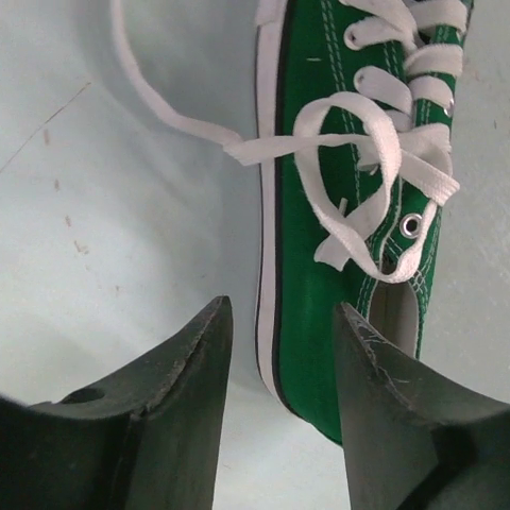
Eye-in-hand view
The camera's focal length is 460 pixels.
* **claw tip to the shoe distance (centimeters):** 10.3
